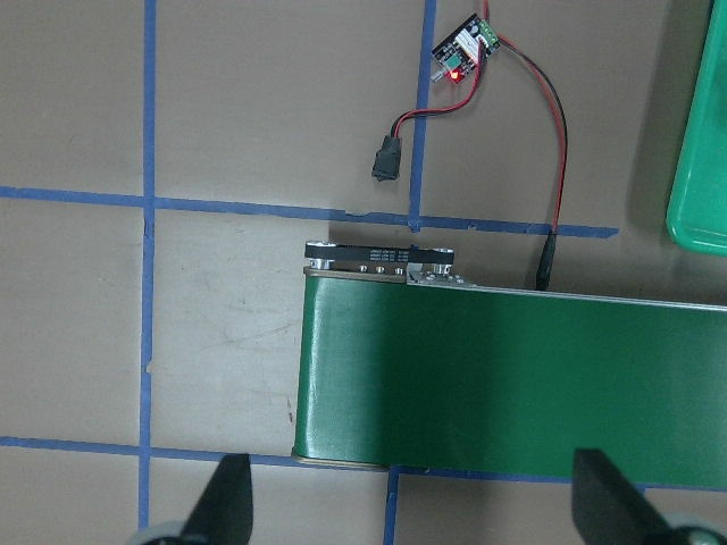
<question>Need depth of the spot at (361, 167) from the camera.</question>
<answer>Around 0.47 m.</answer>
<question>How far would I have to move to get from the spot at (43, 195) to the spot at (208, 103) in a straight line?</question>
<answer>Best guess: 0.17 m.</answer>
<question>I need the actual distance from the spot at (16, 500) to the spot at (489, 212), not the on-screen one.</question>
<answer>Just about 0.53 m.</answer>
